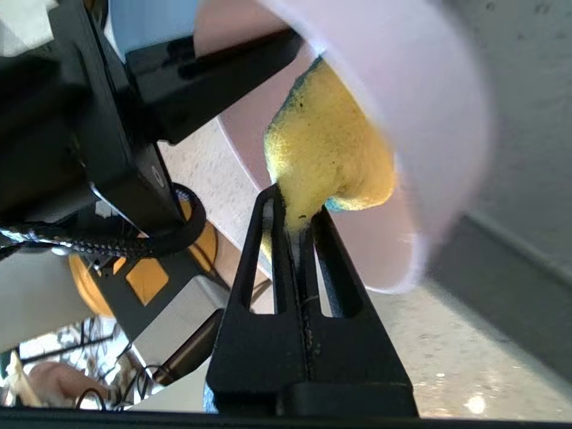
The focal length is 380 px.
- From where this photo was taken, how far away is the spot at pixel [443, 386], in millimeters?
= 311
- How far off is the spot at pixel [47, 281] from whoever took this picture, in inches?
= 61
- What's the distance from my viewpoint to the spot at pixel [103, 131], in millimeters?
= 128
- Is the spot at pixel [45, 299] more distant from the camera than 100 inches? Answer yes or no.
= no
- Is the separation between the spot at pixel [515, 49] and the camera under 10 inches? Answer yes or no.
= no
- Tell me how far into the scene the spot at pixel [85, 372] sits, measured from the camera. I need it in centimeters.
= 180
